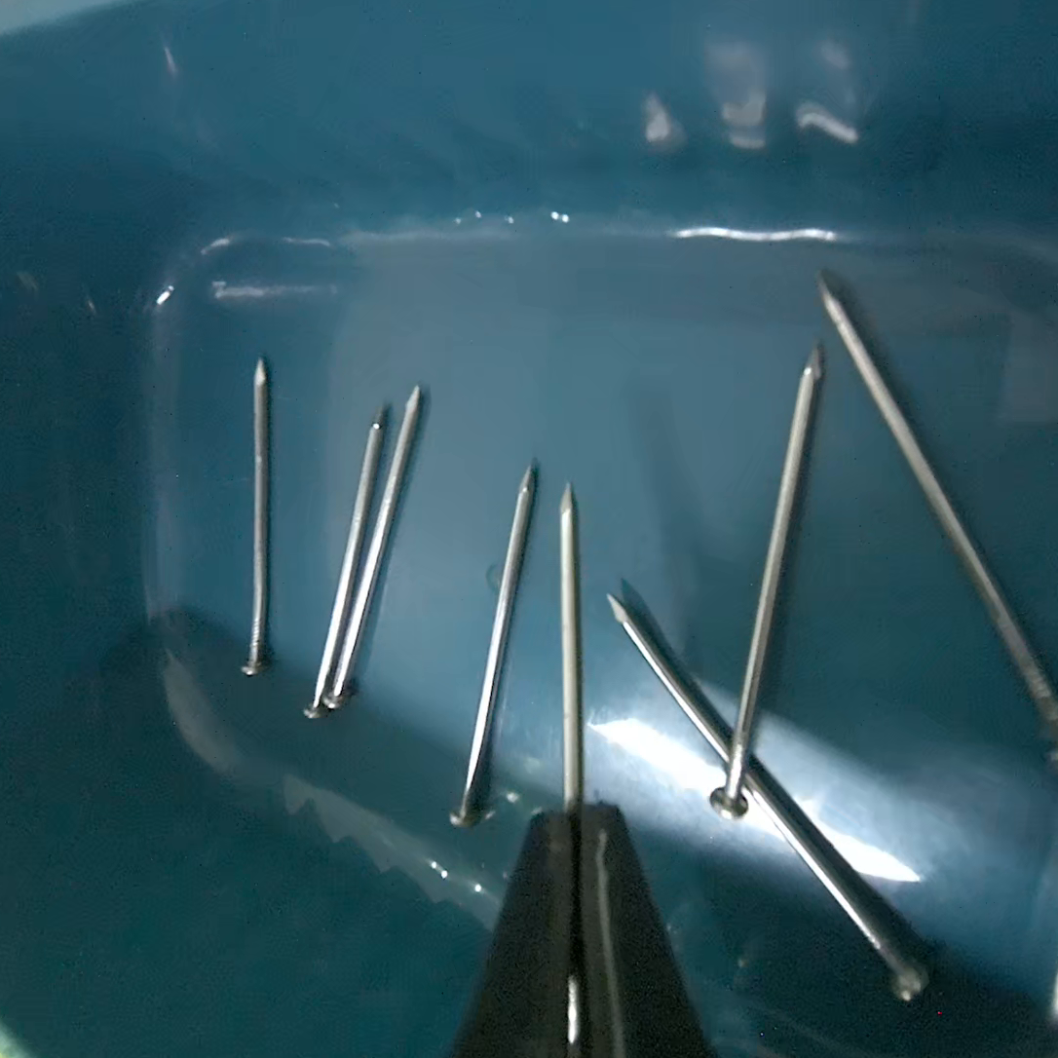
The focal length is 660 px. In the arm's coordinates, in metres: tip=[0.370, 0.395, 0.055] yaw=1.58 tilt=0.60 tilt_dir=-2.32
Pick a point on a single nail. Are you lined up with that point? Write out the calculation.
Single nail: at (570, 627)
Spot straight below the gripper: (648, 747)
Offset right in the image ≈ -0.016 m
Offset up in the image ≈ 0.019 m
Image right, in the arm's axes = (cos(yaw), sin(yaw)) = (cos(1.58), sin(1.58)) = (-0.009, 1.000)
Image up, in the arm's axes = (-sin(yaw), cos(yaw)) = (-1.000, -0.009)
Move = offset right × image right + offset up × image up = -0.016 × (-0.009, 1.000) + 0.019 × (-1.000, -0.009) = (-0.019, -0.016) m
Target = tip + move = (0.370, 0.395) + (-0.019, -0.016) = (0.351, 0.379) m
Distance to move = √((-0.019)² + (-0.016)²) = 0.025 m
Lined up (within 0.02 m)? 0.025 ≥ 0.02, so no
